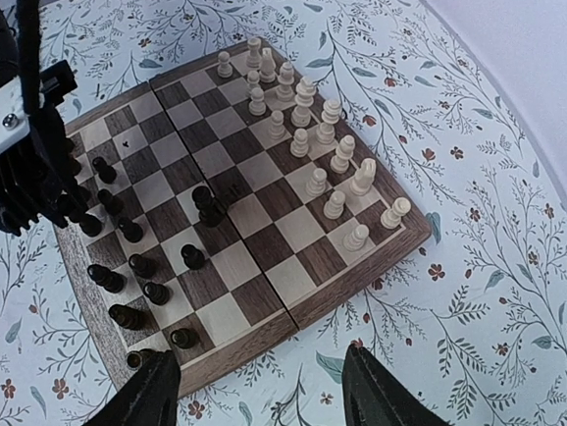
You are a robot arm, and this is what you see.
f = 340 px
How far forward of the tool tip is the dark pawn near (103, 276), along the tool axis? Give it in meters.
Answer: 0.11 m
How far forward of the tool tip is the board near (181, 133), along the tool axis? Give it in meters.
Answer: 0.24 m
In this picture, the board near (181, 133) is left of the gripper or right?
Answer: Left
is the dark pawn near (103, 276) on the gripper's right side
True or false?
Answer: False
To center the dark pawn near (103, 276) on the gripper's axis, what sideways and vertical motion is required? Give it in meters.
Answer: 0.11 m left, 0.05 m down
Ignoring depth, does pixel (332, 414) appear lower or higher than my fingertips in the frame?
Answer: Lower
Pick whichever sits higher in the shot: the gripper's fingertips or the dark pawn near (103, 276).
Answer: The dark pawn near (103, 276)
